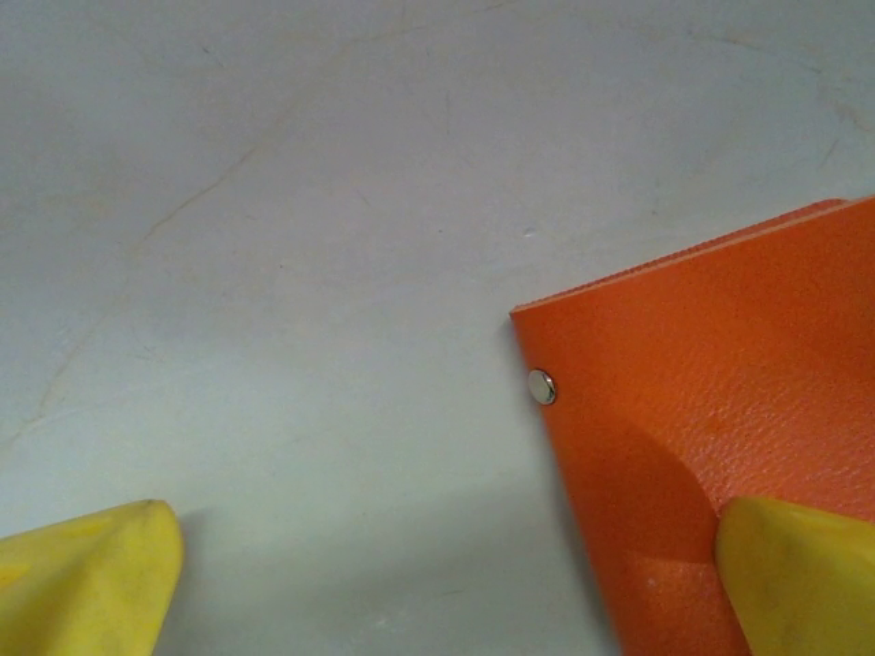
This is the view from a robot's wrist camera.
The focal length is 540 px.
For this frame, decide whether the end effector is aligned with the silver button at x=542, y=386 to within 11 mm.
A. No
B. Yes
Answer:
A
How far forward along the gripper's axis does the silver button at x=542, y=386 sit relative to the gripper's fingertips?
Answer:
0.010 m.
